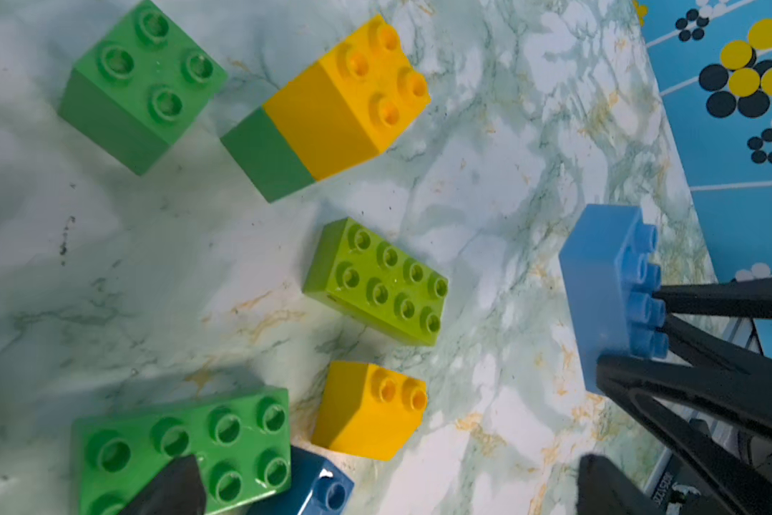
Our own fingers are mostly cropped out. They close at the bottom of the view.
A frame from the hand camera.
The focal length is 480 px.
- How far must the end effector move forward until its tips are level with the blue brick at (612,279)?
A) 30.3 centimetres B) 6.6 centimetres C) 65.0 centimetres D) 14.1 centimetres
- B
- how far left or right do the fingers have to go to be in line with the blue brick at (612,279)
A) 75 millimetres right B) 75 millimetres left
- A
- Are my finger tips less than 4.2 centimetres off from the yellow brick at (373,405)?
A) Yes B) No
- B
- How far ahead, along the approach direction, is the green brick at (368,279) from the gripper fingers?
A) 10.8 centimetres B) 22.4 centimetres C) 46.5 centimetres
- A
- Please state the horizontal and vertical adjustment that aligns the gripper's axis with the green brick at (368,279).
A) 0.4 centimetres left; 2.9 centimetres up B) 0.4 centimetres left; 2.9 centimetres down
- B
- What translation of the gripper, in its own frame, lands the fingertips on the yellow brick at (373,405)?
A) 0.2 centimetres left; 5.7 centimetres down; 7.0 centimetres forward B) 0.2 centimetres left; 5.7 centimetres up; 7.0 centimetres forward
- A
